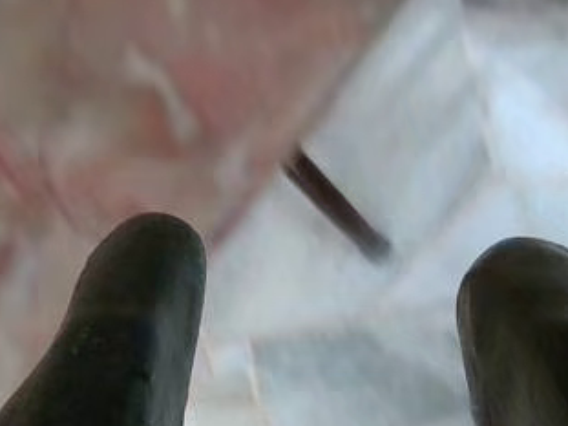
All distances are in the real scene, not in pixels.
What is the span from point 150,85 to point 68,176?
0.048 metres

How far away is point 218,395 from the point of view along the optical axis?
2.344ft

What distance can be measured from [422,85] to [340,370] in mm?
272

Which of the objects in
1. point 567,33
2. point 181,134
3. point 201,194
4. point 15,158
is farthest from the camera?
point 567,33

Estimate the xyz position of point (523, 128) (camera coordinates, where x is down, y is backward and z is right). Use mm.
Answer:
(-73, -661, 210)

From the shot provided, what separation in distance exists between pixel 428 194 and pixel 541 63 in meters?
0.151

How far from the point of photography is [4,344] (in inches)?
13.20

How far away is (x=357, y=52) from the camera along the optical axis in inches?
16.87

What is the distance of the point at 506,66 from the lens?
2.195 feet

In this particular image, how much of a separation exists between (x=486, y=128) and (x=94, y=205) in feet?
1.455

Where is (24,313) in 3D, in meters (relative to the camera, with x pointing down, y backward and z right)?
(0.045, -0.330, -0.116)

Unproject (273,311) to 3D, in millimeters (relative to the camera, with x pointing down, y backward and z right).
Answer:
(94, -706, -12)

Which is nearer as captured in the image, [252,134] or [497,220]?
[252,134]

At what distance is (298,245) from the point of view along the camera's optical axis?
2.314 feet

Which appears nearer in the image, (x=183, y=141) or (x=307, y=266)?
(x=183, y=141)

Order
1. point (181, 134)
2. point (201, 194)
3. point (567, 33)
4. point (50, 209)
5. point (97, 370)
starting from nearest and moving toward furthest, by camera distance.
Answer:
point (97, 370), point (50, 209), point (181, 134), point (201, 194), point (567, 33)

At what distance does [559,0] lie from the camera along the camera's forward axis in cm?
66.3

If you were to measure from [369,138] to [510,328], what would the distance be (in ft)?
2.019

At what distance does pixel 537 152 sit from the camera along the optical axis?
2.155ft

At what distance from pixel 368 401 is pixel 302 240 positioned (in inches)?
6.31

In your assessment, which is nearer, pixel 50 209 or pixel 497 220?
pixel 50 209

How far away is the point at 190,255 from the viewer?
0.104 metres

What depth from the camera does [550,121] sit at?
65.6cm
